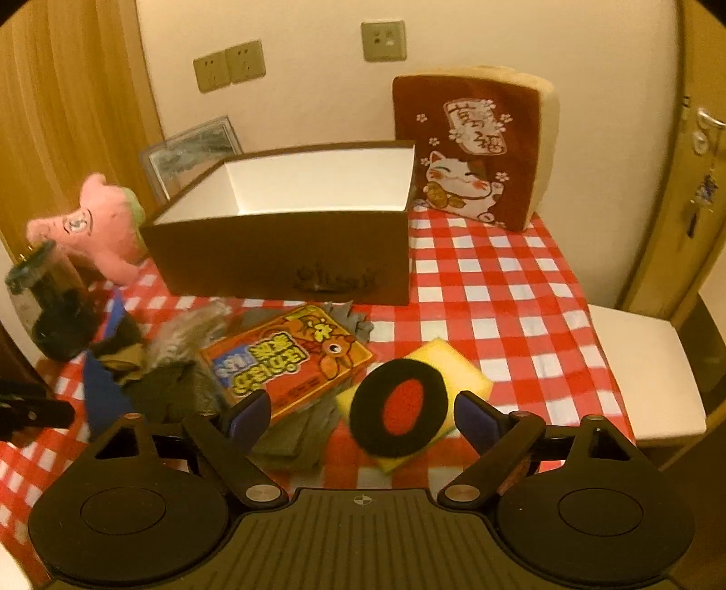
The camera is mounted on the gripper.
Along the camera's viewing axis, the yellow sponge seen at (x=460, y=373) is 26.4 cm out.
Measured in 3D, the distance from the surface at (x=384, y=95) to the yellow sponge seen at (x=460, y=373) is 59.5 cm.
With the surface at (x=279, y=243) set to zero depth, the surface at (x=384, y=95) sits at 24.9 cm.
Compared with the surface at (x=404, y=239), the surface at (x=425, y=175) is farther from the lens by 18.4 cm.
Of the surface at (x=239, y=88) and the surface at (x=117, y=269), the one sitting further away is the surface at (x=239, y=88).
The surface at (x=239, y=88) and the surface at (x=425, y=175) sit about 47.1 cm from each other.
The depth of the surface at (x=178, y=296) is 43.5 cm.
